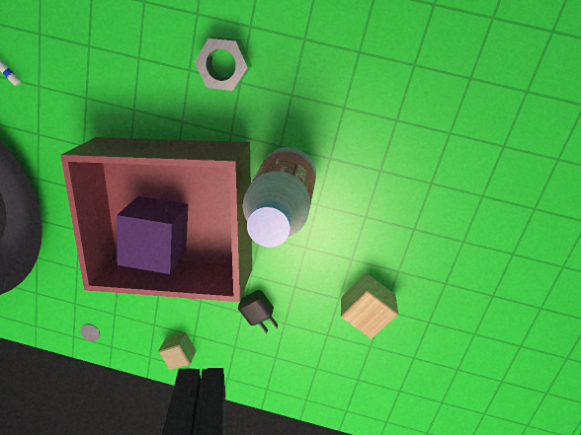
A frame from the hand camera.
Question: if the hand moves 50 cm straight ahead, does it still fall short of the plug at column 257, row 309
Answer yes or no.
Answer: No.

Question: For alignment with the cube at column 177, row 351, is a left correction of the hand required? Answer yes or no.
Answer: Yes.

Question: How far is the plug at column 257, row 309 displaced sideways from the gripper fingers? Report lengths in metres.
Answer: Right by 0.012 m.

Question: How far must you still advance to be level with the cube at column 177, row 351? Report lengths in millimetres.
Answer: About 281 mm.

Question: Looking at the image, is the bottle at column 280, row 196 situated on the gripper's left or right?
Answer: Right.

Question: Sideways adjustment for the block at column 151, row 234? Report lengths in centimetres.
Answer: Left by 8.0 cm.

